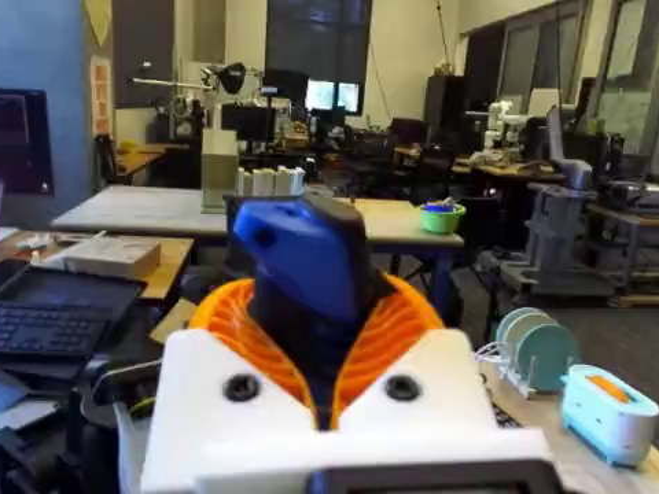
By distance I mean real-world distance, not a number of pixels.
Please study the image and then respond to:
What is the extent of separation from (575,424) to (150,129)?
2.890 m

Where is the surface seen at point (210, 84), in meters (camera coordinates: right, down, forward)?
(-0.739, -1.012, 3.090)

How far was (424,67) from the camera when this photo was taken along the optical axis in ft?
15.506

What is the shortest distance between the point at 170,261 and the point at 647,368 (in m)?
2.271

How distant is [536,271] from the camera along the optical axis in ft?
8.992

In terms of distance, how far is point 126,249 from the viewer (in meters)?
1.142

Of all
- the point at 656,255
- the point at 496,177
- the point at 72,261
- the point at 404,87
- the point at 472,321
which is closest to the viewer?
the point at 72,261

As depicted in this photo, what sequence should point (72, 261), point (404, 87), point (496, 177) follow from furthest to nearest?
point (404, 87) > point (496, 177) > point (72, 261)

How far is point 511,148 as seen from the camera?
3.152 metres

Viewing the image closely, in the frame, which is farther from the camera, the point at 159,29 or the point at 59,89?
the point at 159,29

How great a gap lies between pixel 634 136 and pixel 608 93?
0.475 meters

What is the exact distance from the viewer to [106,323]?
75.1 cm

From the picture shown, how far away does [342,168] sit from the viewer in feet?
8.813

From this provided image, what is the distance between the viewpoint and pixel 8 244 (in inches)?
46.29

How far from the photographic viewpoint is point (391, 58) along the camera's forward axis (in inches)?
181.10

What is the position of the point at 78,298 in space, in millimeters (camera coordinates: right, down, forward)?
(-431, 89, 854)

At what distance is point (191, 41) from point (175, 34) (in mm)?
242

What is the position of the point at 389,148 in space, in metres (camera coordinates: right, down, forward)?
(0.336, -0.557, 2.851)

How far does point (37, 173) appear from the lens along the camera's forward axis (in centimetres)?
131.9

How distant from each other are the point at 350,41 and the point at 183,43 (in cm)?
168.1

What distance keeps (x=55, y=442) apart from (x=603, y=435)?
603mm

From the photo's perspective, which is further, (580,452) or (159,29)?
(159,29)

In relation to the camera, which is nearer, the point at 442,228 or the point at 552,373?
the point at 552,373
